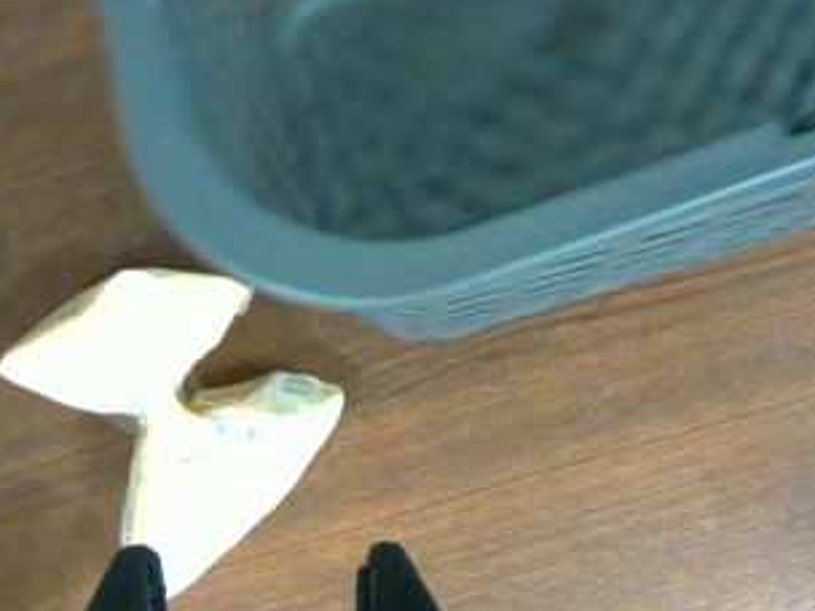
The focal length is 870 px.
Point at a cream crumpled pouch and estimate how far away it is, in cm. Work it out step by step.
Pixel: (172, 405)
Endpoints: (76, 298), (272, 511)
Size in pixels = √((272 - 76)² + (511 - 298)²) = 289 px
Actual size ≈ 14.9 cm
Distance from the camera = focal length × actual size / size in pixels = 870 × 14.9 / 289 = 44.9 cm
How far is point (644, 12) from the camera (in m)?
0.501
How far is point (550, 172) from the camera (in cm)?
48.0
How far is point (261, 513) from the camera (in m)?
0.449
